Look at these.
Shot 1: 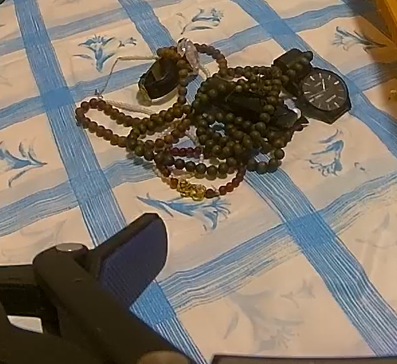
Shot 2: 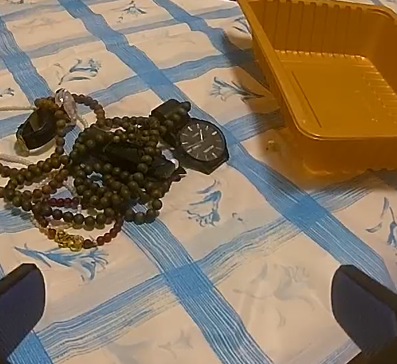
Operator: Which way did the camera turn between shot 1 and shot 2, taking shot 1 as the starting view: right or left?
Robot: Right
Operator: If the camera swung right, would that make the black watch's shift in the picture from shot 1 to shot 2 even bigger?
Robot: Yes
